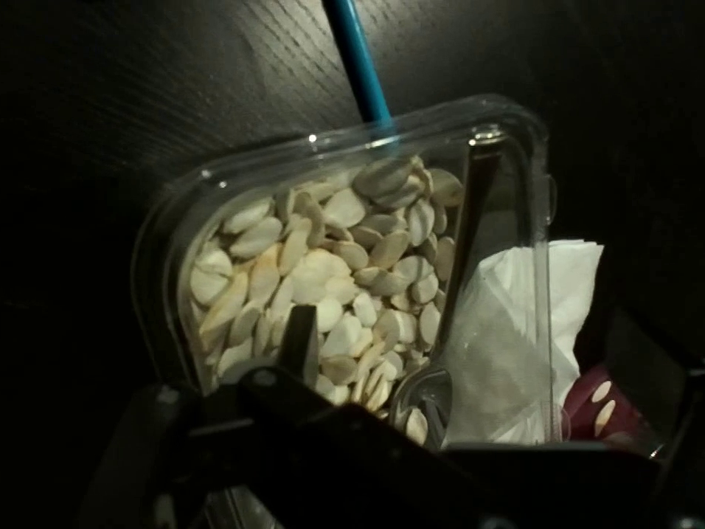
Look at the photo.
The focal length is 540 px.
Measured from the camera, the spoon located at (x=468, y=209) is 18.0cm away.
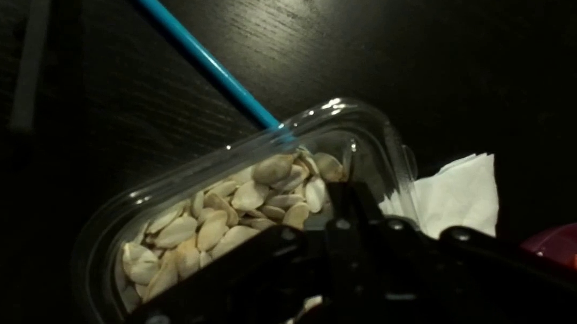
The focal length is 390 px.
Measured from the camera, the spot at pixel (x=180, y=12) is 19.3cm away.
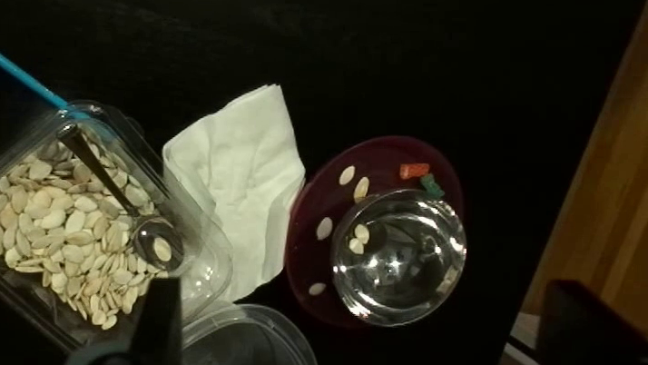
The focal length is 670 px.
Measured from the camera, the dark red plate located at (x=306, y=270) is 59.6cm away.
